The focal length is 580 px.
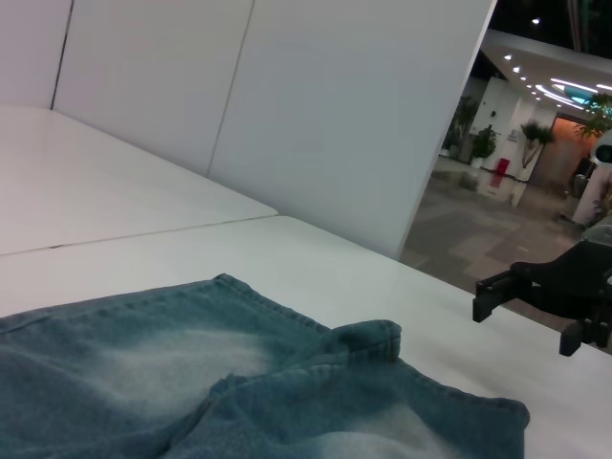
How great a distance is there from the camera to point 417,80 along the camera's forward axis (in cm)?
90.1

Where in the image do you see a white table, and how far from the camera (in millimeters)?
[316,259], 785 millimeters

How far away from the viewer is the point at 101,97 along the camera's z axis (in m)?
1.177

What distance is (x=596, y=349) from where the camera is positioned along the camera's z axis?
76.1 cm

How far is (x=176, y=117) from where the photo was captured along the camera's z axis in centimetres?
110.5

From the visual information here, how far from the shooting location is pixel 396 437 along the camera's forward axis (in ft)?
1.336

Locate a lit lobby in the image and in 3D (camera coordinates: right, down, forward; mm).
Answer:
[521, 183], at (1842, -416, 4884)

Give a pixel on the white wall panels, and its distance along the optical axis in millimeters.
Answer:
[336, 115], 963 millimeters

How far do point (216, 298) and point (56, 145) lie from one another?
0.570 meters

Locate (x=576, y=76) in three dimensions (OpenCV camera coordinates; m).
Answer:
(2.168, -1.229, 4.626)

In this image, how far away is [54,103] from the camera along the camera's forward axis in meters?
1.229

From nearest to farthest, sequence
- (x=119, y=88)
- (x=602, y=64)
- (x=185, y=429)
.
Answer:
(x=185, y=429) < (x=119, y=88) < (x=602, y=64)

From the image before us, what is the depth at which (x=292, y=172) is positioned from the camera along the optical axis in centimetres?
101.0

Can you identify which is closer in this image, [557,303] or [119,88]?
[557,303]

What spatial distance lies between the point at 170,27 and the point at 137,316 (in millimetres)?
768

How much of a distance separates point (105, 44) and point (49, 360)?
924mm

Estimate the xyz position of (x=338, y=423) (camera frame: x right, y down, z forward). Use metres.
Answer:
(0.026, 0.131, 0.401)

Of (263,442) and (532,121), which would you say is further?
(532,121)

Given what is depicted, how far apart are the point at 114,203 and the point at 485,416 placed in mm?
522

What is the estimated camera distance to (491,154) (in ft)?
16.096
